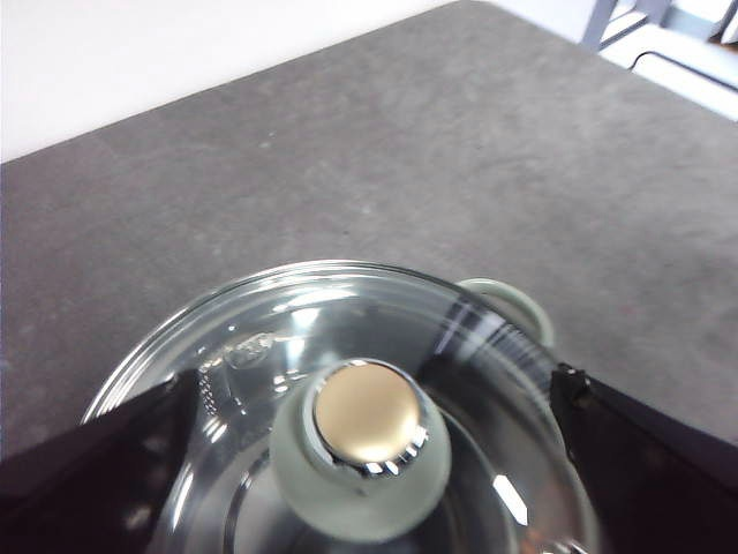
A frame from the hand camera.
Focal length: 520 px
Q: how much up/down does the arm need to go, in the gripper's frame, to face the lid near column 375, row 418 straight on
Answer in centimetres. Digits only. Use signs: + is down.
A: +4.8
